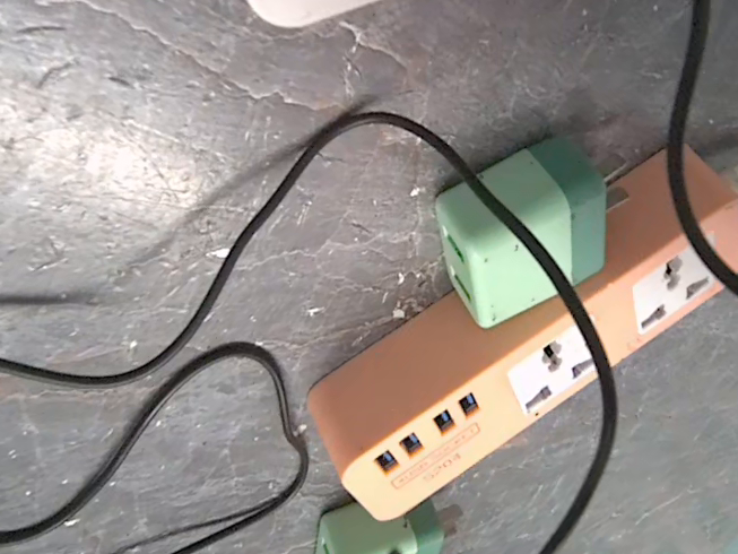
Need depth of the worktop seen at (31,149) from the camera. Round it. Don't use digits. sixteen centimetres
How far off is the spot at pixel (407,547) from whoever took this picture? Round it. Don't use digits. thirty-one centimetres
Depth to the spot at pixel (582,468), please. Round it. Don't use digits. forty centimetres
